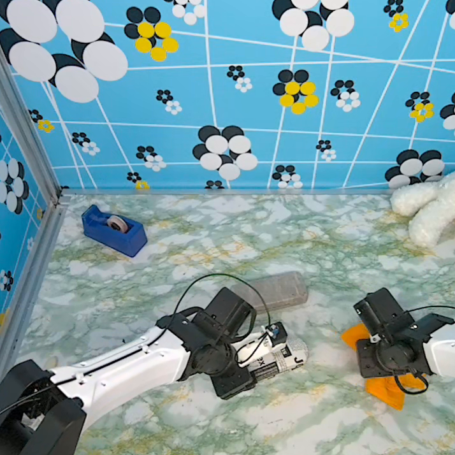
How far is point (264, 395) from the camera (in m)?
0.881
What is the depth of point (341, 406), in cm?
87.9
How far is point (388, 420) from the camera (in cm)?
86.0
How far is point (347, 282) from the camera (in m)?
1.056
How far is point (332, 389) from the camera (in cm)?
90.7
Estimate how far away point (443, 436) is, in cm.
84.1
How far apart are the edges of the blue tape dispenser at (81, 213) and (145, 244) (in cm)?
16.4
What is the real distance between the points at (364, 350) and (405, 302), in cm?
25.9
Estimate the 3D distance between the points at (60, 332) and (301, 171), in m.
0.691
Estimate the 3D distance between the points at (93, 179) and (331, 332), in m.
0.735
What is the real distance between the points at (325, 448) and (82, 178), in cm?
88.5
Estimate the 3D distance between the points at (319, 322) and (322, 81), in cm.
52.6
